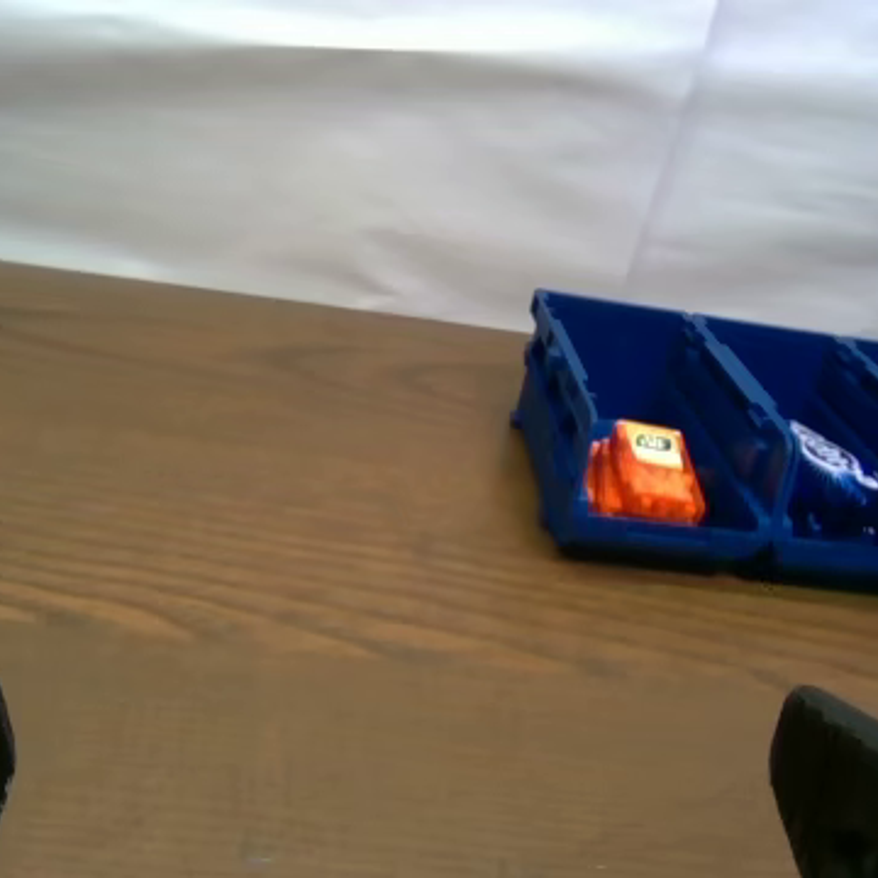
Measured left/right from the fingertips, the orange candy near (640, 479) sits 11.1 cm right.
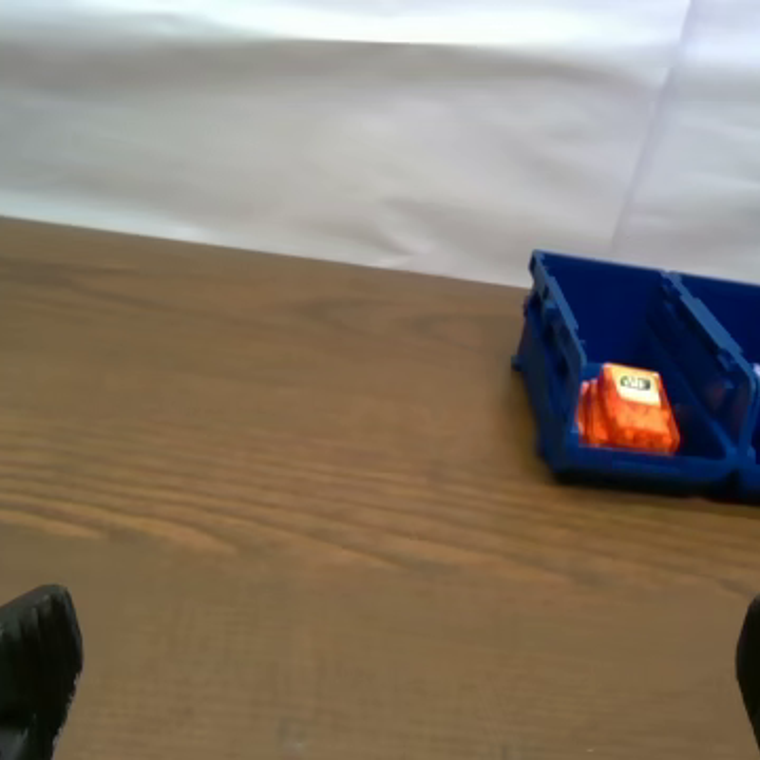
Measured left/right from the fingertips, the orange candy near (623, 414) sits 11.1 cm right.
